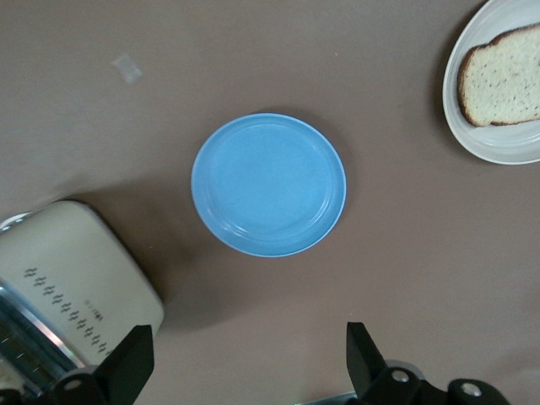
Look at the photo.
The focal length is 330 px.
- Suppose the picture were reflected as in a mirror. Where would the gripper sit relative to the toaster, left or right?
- left
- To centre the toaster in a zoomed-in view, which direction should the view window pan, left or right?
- left
